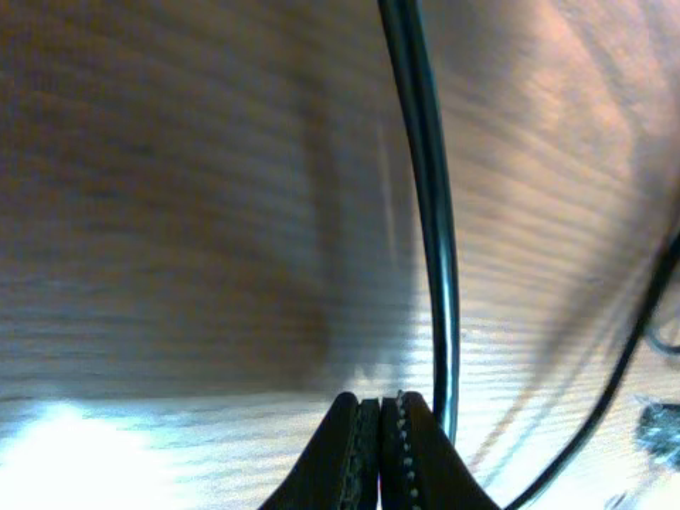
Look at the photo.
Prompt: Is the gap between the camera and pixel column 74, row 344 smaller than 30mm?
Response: Nope

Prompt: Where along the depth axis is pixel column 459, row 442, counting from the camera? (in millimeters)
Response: 145mm

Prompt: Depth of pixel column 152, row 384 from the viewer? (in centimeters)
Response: 8cm

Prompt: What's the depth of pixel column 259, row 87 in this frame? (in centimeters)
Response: 6cm

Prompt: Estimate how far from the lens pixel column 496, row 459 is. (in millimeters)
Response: 169mm

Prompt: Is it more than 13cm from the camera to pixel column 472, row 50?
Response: Nope

